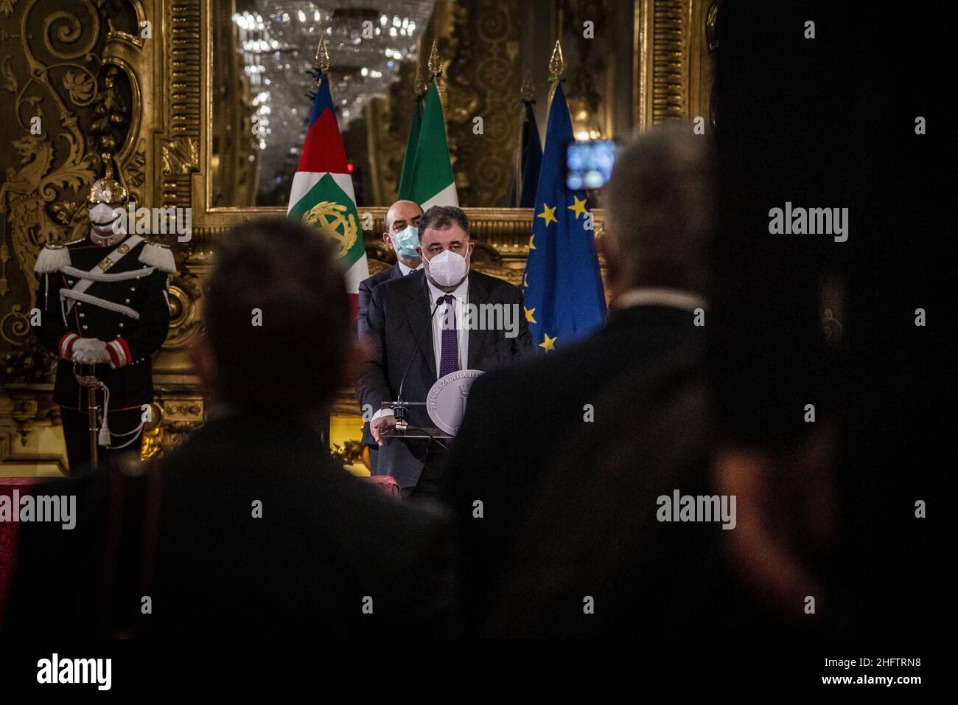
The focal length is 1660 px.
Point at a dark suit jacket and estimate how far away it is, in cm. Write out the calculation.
Position in the image: (539, 430)
Opposite edges: (465, 605), (642, 306)
Apparent size = sqrt((642 - 465)^2 + (605 - 306)^2) = 347 px
Real size ≈ 66.9 cm
Distance from the camera = focal length * real size / apparent size = 1660 * 66.9 / 347 = 320.0 cm
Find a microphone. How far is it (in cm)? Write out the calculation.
Position in the image: (402, 380)
Opposite edges: (396, 427), (439, 296)
Apparent size = sqrt((439 - 396)^2 + (427 - 296)^2) = 138 px
Real size ≈ 39.5 cm
Distance from the camera = focal length * real size / apparent size = 1660 * 39.5 / 138 = 475.1 cm
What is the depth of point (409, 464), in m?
4.951
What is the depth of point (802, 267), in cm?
359.4
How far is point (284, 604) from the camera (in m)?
3.086
